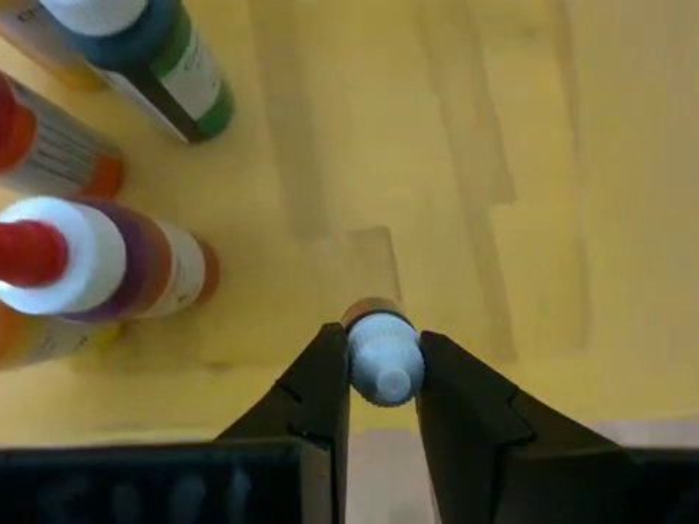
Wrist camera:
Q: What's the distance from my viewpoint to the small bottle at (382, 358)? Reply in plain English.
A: Somewhere near 9.0 cm.
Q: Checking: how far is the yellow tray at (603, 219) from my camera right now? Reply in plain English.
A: That's 20.6 cm.
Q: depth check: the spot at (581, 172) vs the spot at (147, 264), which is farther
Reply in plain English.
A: The spot at (581, 172), I'd say.
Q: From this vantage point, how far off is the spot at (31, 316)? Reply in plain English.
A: About 13.7 cm from the camera.
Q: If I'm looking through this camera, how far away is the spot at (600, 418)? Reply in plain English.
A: I'd say 20.1 cm.
